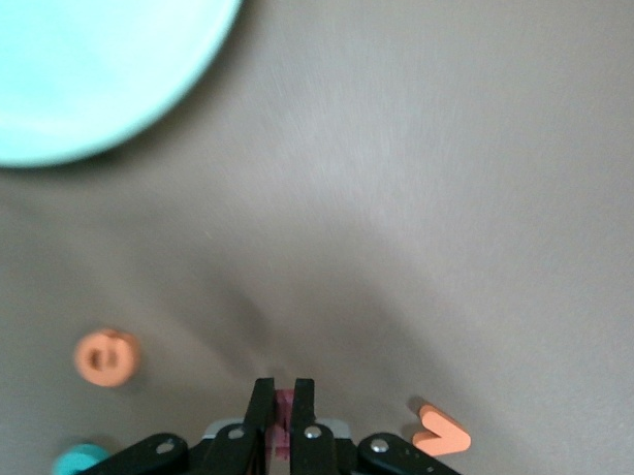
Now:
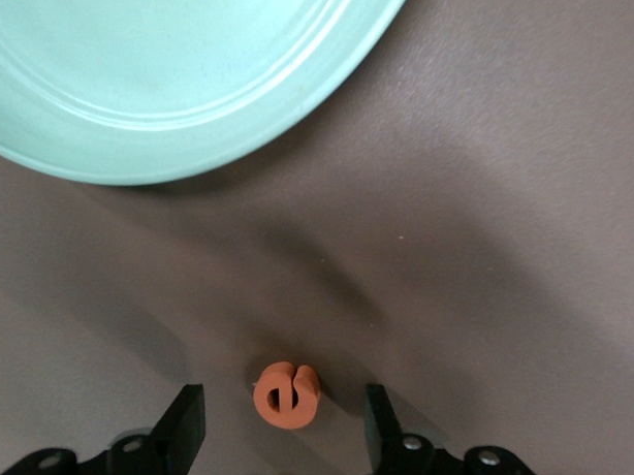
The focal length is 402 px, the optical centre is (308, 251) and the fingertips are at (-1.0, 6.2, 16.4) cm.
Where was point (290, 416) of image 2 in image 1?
[105, 375]
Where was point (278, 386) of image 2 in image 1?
[99, 347]
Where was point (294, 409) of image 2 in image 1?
[110, 369]
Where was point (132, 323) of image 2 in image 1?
out of view
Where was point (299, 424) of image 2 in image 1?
[112, 383]
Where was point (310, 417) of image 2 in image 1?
[123, 379]
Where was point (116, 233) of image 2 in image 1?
out of view
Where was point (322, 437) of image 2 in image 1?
[132, 398]
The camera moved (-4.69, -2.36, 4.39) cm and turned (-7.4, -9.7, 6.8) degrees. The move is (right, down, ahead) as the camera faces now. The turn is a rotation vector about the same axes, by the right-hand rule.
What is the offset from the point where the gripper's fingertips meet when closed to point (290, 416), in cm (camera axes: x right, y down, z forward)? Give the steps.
Match in image 1: (105, 375)
Lens distortion: small
Without the rotation = (105, 375) rotated by (7.4, 9.7, -6.8) degrees = (201, 331)
Parallax in x = 201 - 290 = -89 px
Pixels from centre = 201 - 308 = -107 px
Depth = (focal length * move right - pixels from centre * move ahead) / parallax = (402 * (-4.69) - (-107) * 4.39) / (-89) = (-1885.38 - (-469.73)) / (-89) = -1415.65 / (-89) = 15.9 cm
Right of the camera = (x - centre x) * depth / focal length = (290 - 308) * 15.9 / 402 = -0.7 cm
Down from the camera = (y - centre y) * depth / focal length = (416 - 251) * 15.9 / 402 = 6.5 cm
Offset = (right, down, depth) - fingertips = (-0.7, 6.5, 15.9) - (-1.0, 6.2, 16.4) = (0.3, 0.3, -0.5) cm
Between the fingers? yes
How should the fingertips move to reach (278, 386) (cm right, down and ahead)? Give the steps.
Match in image 1: (99, 347)
Lens distortion: small
Without the rotation = (99, 347) rotated by (7.4, 9.7, -6.8) degrees = (191, 307)
Parallax in x = 191 - 278 = -87 px
Pixels from centre = 191 - 308 = -117 px
Depth = (focal length * move right - pixels from centre * move ahead) / parallax = (402 * (-4.69) - (-117) * 4.39) / (-87) = (-1885.38 - (-513.63)) / (-87) = -1371.75 / (-87) = 15.8 cm
Right of the camera = (x - centre x) * depth / focal length = (278 - 308) * 15.8 / 402 = -1.2 cm
Down from the camera = (y - centre y) * depth / focal length = (386 - 251) * 15.8 / 402 = 5.3 cm
Offset = (right, down, depth) - fingertips = (-1.2, 5.3, 15.8) - (-1.0, 6.2, 16.4) = (-0.2, -0.9, -0.6) cm
Between the fingers? yes
